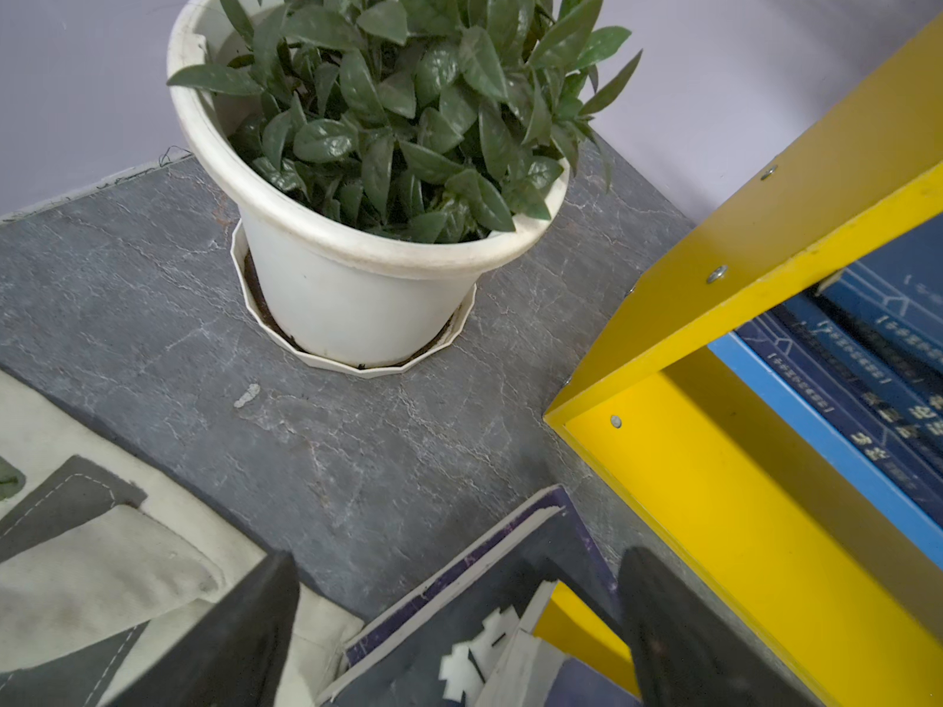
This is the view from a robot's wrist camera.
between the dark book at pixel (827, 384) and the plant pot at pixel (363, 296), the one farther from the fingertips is the dark book.
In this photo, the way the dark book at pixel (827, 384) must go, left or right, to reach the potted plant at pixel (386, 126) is left.
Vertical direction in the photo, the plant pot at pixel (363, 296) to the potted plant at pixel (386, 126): up.
